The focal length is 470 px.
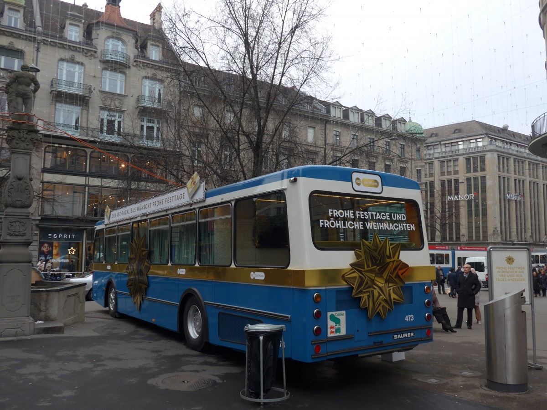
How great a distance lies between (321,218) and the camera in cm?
652

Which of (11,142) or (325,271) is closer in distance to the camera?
(325,271)

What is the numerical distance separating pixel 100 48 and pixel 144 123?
14237mm

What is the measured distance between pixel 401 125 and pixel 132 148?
32.2ft

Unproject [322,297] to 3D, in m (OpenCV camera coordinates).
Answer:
(0.66, 1.23, 6.26)

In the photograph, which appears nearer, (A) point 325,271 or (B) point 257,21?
(A) point 325,271

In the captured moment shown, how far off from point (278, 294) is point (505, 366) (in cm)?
324

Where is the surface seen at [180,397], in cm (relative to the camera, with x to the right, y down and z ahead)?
(-121, 251, 611)

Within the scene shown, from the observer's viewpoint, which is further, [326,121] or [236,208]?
[326,121]

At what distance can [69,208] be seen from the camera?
3319 centimetres

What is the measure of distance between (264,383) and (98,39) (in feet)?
117

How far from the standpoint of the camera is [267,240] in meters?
6.90

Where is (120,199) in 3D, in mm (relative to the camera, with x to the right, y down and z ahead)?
(-7554, -259, 23188)

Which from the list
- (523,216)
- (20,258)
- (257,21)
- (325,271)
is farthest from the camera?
(523,216)

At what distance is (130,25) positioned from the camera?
4125cm

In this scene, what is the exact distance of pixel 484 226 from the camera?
2945 inches

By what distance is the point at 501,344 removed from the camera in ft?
21.0

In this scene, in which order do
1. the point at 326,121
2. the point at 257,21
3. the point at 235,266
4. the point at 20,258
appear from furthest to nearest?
the point at 326,121, the point at 257,21, the point at 20,258, the point at 235,266

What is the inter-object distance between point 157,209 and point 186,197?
1.60 metres

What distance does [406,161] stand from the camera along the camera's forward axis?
17375 millimetres

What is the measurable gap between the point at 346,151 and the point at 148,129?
25.2 ft

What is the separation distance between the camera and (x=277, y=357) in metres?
6.02

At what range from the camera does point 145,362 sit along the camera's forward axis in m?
8.14
